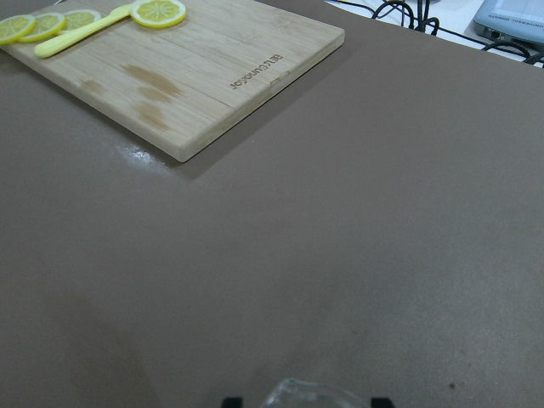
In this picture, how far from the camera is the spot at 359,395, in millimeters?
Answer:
203
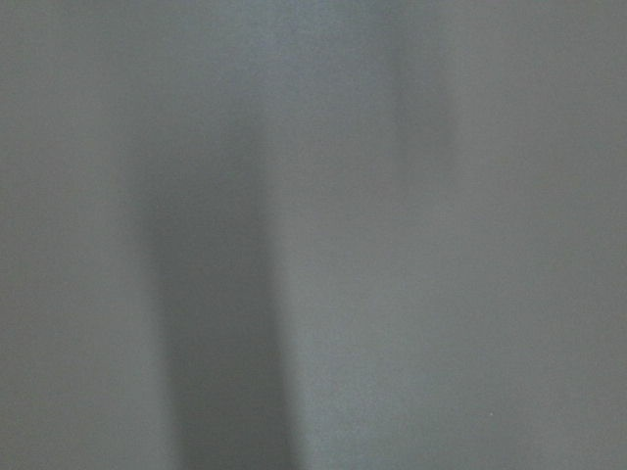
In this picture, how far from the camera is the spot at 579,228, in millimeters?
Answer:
334
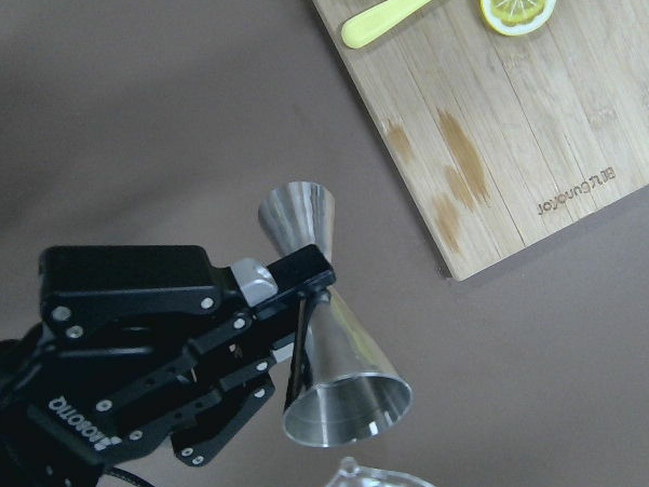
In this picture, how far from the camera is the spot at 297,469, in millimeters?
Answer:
468
